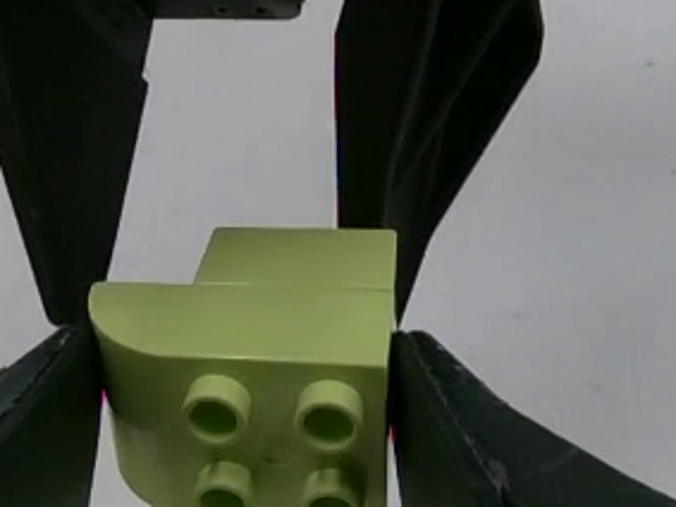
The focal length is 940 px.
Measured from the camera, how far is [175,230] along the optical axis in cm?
52.8

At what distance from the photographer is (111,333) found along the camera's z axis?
13.6 cm

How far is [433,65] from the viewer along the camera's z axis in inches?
6.64

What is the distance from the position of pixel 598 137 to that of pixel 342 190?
0.427 meters

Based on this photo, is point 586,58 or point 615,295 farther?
point 586,58

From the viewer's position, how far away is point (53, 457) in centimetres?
11.2

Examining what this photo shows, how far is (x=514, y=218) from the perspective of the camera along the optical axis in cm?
52.2

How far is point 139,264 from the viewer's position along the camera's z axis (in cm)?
51.5

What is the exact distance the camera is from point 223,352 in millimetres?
129

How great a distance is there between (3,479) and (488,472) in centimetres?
4.8

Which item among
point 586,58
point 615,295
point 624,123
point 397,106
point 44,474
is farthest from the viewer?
point 586,58

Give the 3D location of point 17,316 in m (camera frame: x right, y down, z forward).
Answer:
(-0.174, 0.034, 0.497)

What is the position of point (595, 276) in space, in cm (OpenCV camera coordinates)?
(13.4, 1.2, 49.6)

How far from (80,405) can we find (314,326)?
0.113ft

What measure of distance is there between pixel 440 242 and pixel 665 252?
117mm

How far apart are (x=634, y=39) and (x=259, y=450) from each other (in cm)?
53.9

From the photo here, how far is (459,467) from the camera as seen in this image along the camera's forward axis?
9.2 centimetres

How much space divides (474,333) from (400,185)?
324 mm

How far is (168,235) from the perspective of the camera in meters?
0.526

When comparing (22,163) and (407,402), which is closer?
(407,402)

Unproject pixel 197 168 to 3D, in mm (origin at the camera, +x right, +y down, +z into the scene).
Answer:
(-85, -51, 557)

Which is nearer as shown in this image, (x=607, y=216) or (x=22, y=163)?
(x=22, y=163)

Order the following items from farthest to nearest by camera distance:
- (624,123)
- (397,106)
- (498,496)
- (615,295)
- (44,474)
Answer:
(624,123) > (615,295) > (397,106) > (44,474) > (498,496)
